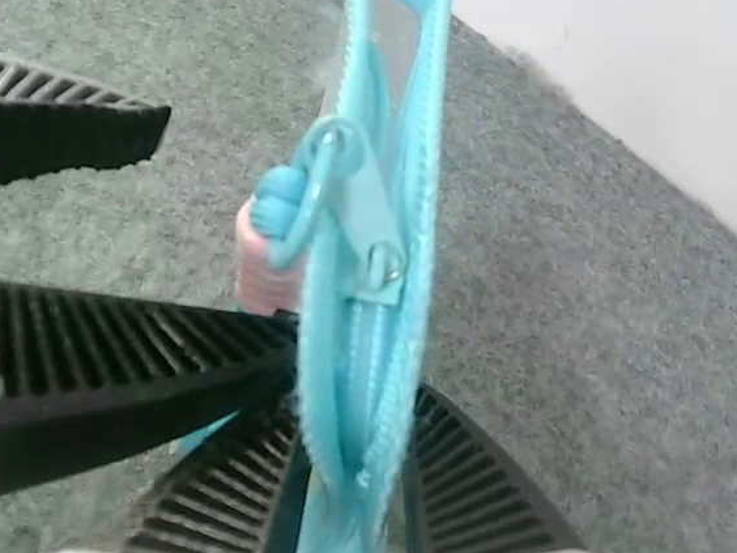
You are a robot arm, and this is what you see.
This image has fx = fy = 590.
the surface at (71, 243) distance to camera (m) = 0.294
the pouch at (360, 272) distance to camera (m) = 0.109
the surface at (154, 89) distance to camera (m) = 0.338
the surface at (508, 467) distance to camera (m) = 0.099
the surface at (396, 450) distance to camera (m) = 0.111
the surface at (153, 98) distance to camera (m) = 0.335
